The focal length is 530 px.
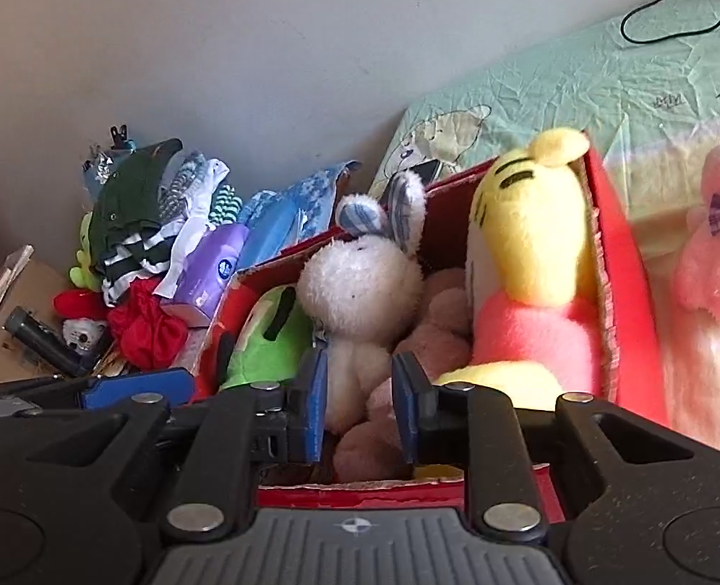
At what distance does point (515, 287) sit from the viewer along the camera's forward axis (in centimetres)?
21.3

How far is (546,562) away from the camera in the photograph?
0.051 metres

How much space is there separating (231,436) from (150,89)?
3.272 ft

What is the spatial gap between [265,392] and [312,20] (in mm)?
728

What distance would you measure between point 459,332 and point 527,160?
0.305ft

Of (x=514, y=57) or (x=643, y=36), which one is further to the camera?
(x=514, y=57)

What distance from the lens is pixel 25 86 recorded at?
3.317ft

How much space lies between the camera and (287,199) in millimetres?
811

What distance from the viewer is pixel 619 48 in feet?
1.674

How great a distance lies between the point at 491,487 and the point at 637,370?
0.605 ft

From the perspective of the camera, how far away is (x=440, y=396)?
0.105 meters

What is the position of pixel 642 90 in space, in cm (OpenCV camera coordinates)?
(27.7, -19.0, 44.7)

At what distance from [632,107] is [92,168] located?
1.096m

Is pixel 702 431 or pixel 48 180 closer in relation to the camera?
pixel 702 431

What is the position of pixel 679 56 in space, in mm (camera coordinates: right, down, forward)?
(321, -225, 431)

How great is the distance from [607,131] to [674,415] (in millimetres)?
290

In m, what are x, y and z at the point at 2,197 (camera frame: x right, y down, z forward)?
(-1.194, -0.283, 1.494)

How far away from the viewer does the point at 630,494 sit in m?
0.060

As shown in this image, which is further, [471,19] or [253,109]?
[253,109]

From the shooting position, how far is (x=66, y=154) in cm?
117.6

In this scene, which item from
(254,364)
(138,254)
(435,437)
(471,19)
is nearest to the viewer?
(435,437)

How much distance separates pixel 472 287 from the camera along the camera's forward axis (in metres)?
0.257

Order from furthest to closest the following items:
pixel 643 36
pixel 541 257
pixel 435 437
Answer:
pixel 643 36 → pixel 541 257 → pixel 435 437
